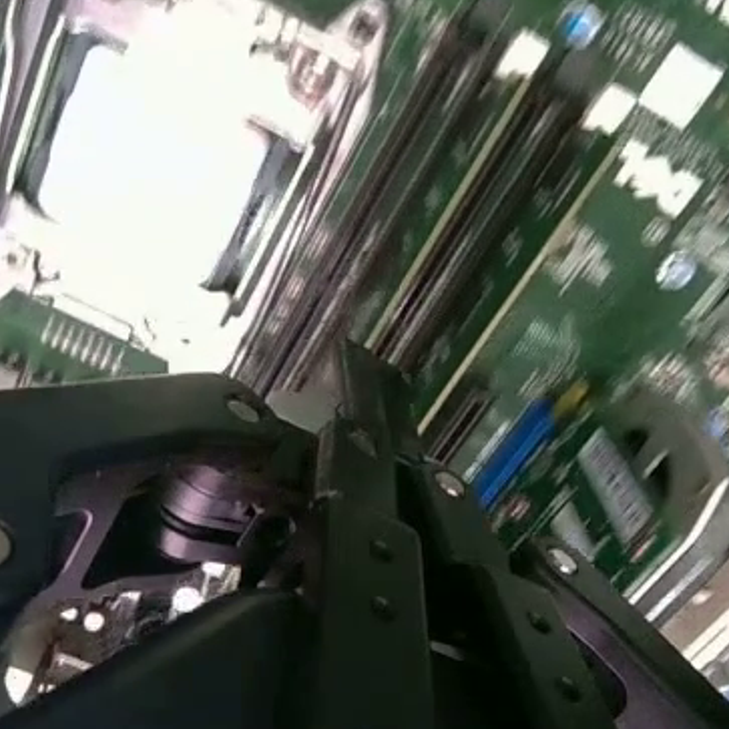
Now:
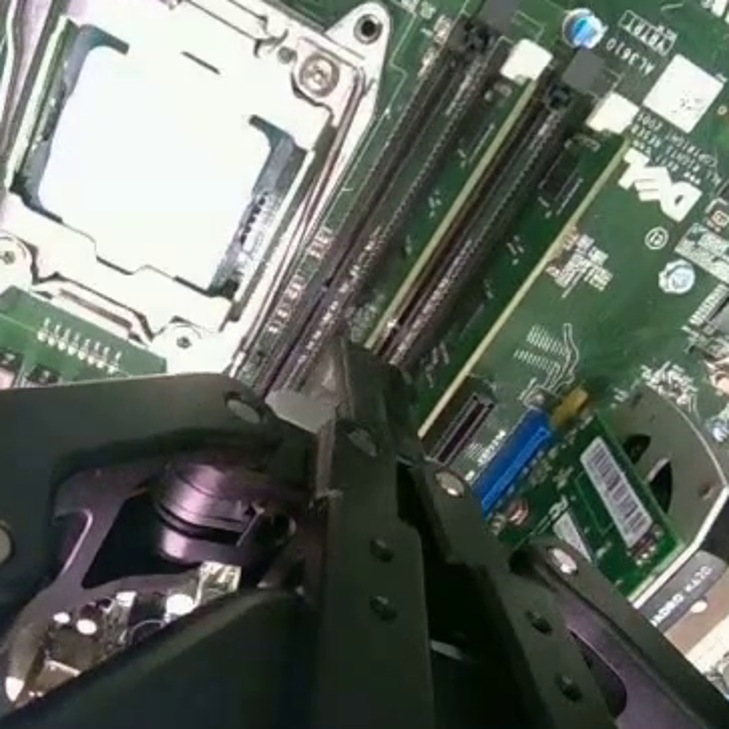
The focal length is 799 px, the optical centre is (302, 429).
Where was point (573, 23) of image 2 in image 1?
[567, 19]
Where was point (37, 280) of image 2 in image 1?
[39, 281]
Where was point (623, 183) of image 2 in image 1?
[620, 179]
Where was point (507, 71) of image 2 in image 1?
[502, 67]
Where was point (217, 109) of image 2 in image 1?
[214, 109]
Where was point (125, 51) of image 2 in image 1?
[123, 50]
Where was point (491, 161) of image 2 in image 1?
[487, 157]
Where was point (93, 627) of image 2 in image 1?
[101, 622]
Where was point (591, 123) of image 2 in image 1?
[586, 120]
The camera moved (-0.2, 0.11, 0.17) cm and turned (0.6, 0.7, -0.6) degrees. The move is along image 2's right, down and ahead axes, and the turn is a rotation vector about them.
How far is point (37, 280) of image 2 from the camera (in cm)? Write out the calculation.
Same point in image 1: (39, 281)
Lens distortion: small
With the camera's turn undone = (39, 281) rotated by (-0.6, -0.7, 0.6) degrees = (30, 286)
Disparity in x = 30 - 37 = -7 px, too small to triangulate
Depth by eye ~ 19.2 cm
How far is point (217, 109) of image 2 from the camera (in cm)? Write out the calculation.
Same point in image 1: (214, 109)
Lens distortion: small
With the camera's turn undone = (214, 109) rotated by (-0.6, -0.7, 0.6) degrees = (208, 117)
Disparity in x = 208 - 217 = -9 px, too small to triangulate
Depth by eye ~ 16.9 cm
